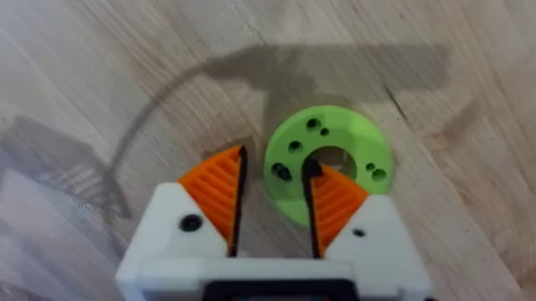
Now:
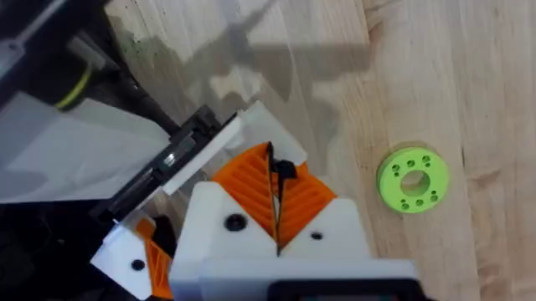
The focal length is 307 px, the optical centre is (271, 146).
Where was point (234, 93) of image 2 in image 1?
out of view
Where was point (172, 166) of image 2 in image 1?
moved
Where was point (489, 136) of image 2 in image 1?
[425, 49]
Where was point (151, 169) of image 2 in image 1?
moved
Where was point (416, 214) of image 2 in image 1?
hidden
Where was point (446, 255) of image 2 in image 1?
[448, 271]
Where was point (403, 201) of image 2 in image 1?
hidden
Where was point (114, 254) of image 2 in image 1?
out of view
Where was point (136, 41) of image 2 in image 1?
out of view
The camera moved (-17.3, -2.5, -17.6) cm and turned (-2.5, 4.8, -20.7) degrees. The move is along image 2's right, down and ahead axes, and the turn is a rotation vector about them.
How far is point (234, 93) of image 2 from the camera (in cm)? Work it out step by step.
Match in image 1: out of view, so can't triangulate
Estimated depth ≈ 38.1 cm
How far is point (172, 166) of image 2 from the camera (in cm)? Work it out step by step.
Match in image 1: it moved, so can't triangulate
Estimated depth ≈ 20.0 cm
